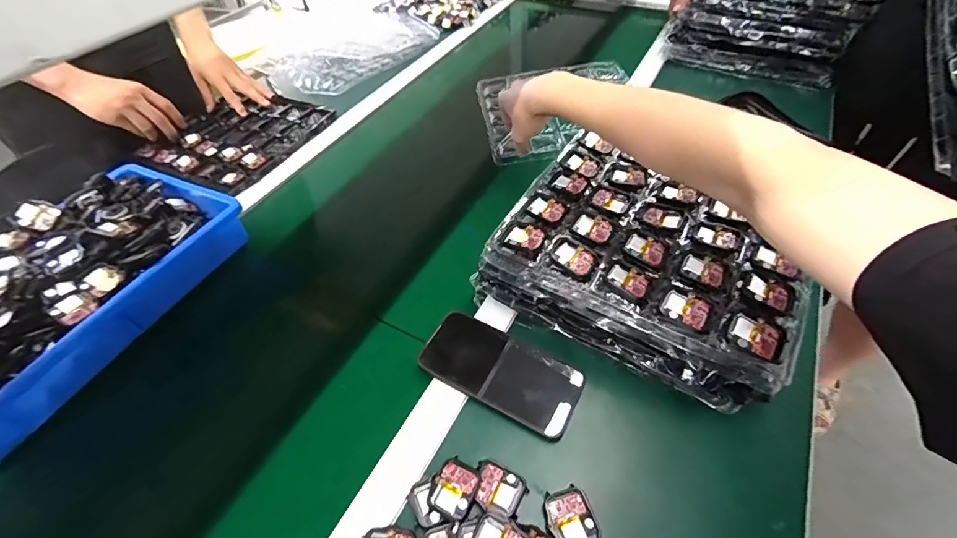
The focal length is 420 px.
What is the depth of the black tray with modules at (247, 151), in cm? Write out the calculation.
Opposite edges: (133, 159), (337, 116)
Real size ≈ 38.0 cm
Apparent size = √((337 − 133)² + (159 − 116)²) = 208 px
Depth = focal length × real size / apparent size = 420 × 38.0 / 208 = 76.7 cm
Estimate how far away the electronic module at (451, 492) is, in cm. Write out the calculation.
Opposite edges: (466, 464), (442, 515)
Real size ≈ 4.8 cm
Apparent size = √((466 − 442)² + (515 − 464)²) = 56 px
Depth = focal length × real size / apparent size = 420 × 4.8 / 56 = 36.0 cm
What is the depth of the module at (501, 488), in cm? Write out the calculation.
Opposite edges: (478, 466), (527, 492)
Real size ≈ 4.8 cm
Apparent size = √((527 − 478)² + (492 − 466)²) = 55 px
Depth = focal length × real size / apparent size = 420 × 4.8 / 55 = 36.7 cm
